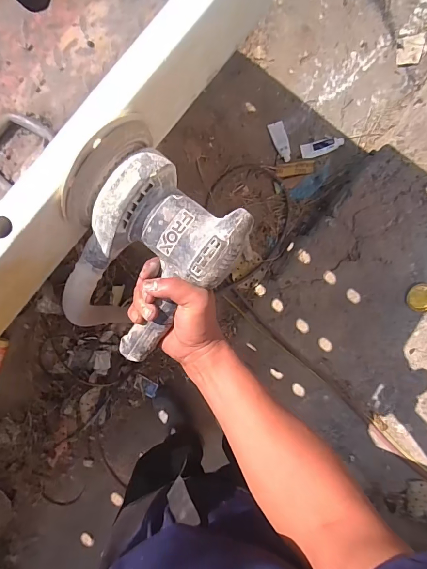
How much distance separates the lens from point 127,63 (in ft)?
1.206

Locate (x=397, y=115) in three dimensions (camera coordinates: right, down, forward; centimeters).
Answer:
(68.0, -62.6, 132.9)

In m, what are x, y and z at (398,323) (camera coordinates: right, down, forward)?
(0.638, 0.135, 1.219)

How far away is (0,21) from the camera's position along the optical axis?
1.387 ft

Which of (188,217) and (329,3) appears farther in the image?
(329,3)

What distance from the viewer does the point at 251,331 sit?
1.318m

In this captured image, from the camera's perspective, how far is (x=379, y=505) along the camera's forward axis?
1.298 meters

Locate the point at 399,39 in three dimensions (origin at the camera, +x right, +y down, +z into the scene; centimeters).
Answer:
(68.2, -89.9, 132.7)

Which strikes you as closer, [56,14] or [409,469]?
[56,14]

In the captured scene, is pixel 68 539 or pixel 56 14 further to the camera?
pixel 68 539

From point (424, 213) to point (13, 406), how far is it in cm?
171.3

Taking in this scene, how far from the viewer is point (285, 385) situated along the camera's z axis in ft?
4.259

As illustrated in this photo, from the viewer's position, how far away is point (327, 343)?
1256 millimetres

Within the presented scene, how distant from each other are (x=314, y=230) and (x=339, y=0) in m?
0.855

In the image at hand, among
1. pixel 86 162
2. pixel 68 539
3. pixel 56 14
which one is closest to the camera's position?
pixel 86 162

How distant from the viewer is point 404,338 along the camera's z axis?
1221mm

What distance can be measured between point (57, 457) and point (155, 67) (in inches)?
57.53

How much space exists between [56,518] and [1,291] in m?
1.411

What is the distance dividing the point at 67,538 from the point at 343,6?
2280mm

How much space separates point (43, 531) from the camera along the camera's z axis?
1391 mm

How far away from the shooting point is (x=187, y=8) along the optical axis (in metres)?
0.370

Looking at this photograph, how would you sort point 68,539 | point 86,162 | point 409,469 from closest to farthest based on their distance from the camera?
1. point 86,162
2. point 409,469
3. point 68,539

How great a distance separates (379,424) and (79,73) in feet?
4.408
